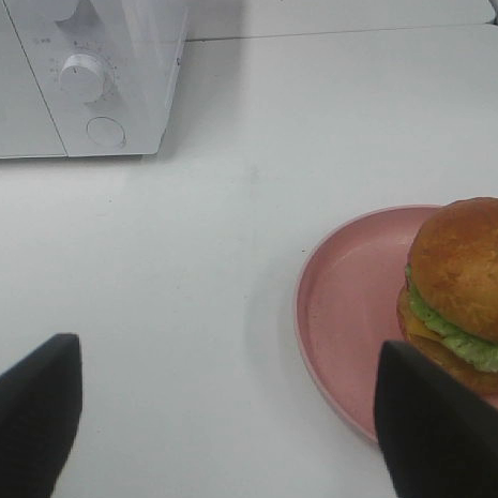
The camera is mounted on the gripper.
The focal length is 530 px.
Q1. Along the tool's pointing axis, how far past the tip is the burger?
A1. 6.5 inches.

